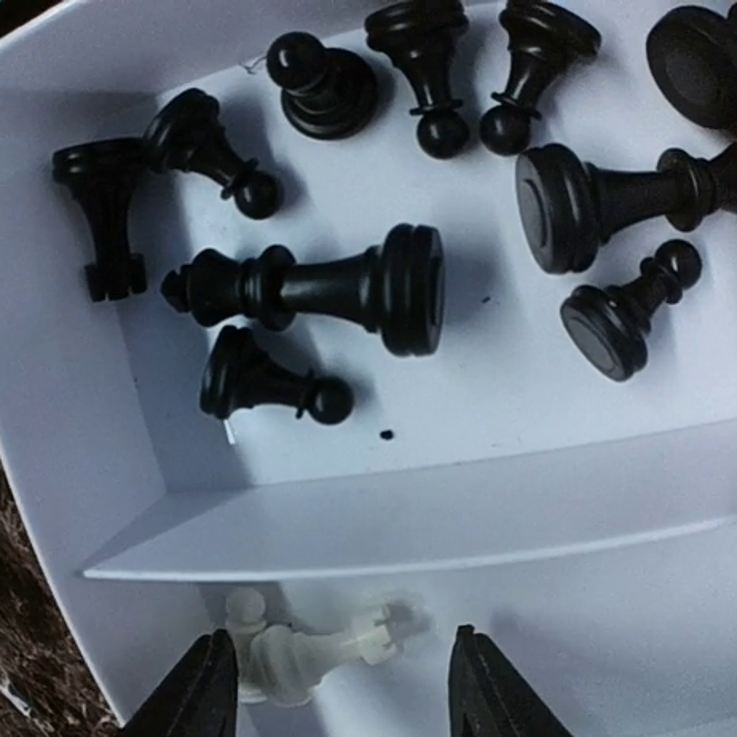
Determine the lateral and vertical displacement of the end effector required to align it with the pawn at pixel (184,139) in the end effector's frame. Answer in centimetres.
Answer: Move 2.5 cm left and 8.8 cm up.
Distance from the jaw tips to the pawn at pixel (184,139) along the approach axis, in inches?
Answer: Roughly 1.0 in ahead of the tips.
